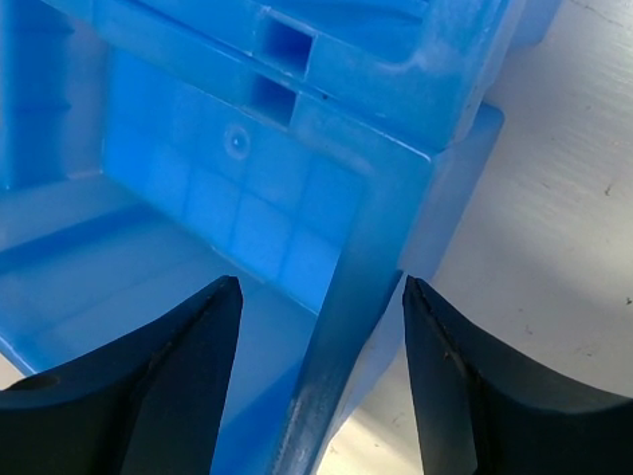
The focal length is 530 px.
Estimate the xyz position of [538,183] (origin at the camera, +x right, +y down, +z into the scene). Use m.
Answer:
(0.080, -0.020, 0.185)

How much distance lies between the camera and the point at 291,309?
0.262 m

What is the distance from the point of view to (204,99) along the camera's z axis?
0.851 feet

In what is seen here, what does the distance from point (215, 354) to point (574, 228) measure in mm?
134

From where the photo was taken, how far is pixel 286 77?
0.333 ft

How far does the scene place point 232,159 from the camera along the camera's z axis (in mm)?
261

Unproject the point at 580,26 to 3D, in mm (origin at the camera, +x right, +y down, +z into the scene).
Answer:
(85, -68, 162)

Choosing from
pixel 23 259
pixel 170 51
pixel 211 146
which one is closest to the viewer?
pixel 170 51

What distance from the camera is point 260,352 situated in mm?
233

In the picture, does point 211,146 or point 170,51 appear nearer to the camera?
point 170,51

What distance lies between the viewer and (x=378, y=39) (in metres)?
0.104

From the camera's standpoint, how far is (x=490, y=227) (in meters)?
0.200

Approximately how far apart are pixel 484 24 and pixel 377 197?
35 mm

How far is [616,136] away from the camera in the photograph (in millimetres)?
166

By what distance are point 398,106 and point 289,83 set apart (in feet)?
0.076

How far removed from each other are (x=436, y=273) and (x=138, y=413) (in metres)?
0.162

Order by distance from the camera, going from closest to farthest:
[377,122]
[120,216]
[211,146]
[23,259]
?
[377,122] → [23,259] → [211,146] → [120,216]

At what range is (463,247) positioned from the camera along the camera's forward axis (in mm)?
209

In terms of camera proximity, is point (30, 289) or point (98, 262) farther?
point (98, 262)

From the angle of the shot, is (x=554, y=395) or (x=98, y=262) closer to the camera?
(x=554, y=395)

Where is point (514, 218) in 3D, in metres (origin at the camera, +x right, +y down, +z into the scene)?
(0.074, -0.007, 0.194)

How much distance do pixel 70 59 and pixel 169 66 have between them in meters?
0.182

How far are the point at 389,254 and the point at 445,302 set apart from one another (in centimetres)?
2.7
